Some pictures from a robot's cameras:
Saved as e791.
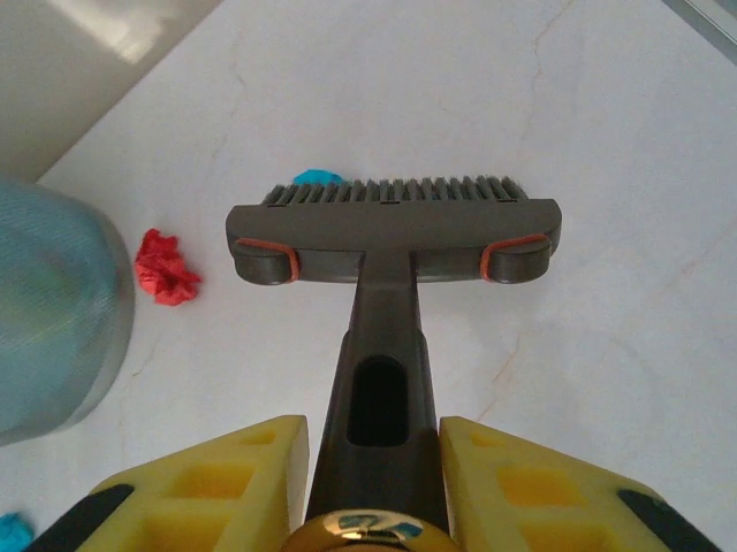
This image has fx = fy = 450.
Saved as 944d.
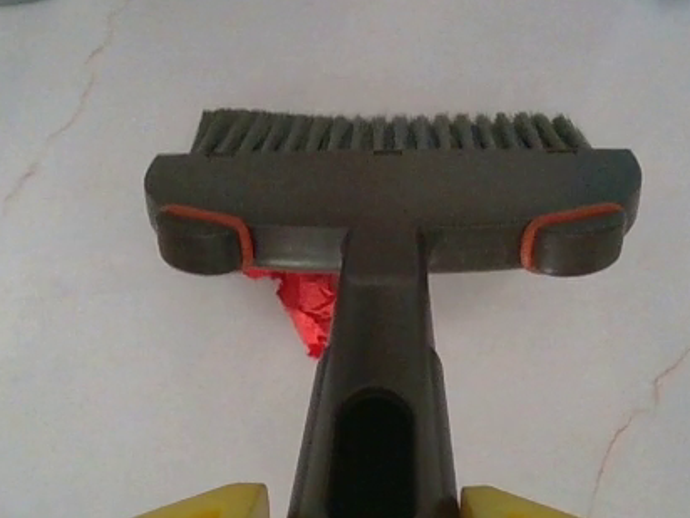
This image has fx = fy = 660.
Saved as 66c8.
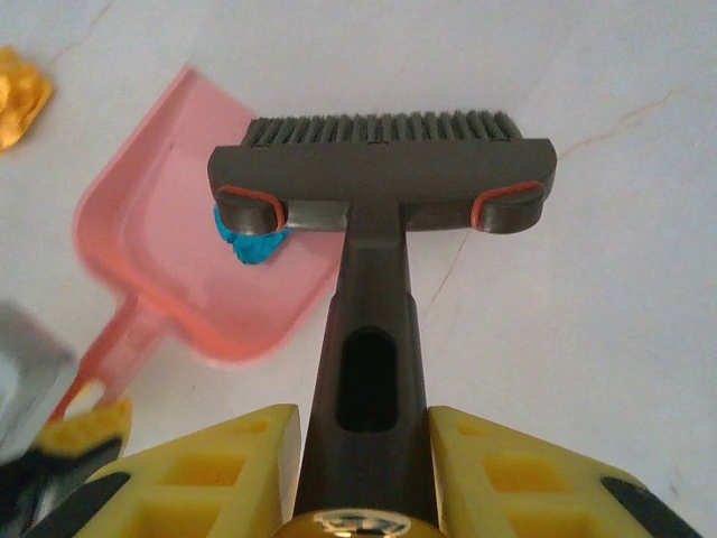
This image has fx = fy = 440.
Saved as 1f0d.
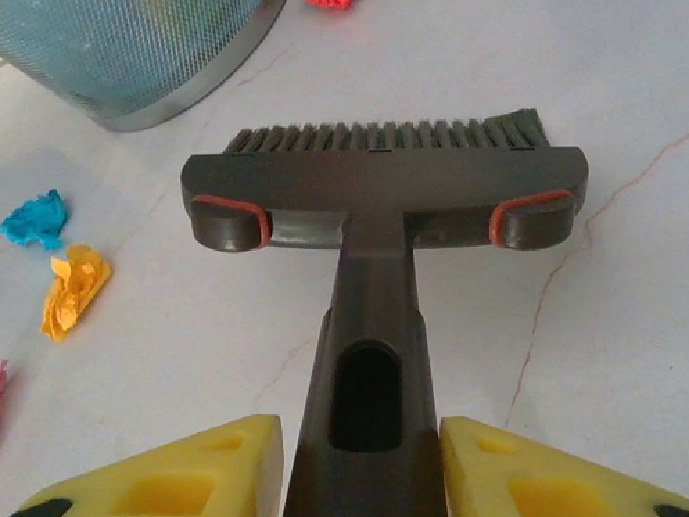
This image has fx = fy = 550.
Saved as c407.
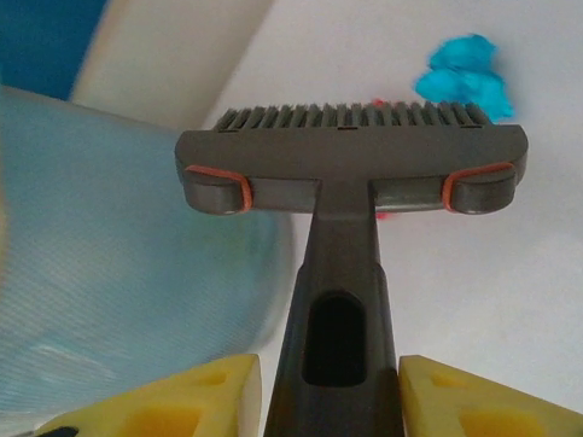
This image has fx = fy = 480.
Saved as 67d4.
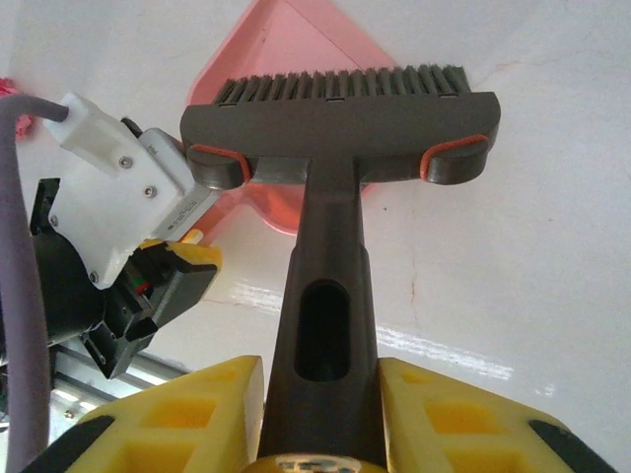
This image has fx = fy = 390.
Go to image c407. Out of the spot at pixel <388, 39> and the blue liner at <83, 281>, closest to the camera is the blue liner at <83, 281>.
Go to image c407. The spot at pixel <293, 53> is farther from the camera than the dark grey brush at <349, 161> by 24.4 cm.
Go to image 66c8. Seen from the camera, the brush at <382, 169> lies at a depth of 15.9 cm.
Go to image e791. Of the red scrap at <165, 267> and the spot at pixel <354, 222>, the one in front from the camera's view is the spot at pixel <354, 222>.
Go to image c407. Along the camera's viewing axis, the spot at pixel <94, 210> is 28.0 cm out.
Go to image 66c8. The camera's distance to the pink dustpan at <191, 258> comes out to 26.1 cm.
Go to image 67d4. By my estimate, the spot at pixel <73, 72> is 33.0 cm from the camera.
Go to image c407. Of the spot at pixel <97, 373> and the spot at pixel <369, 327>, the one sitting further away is the spot at pixel <97, 373>.
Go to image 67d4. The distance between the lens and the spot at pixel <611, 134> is 21.2 cm.
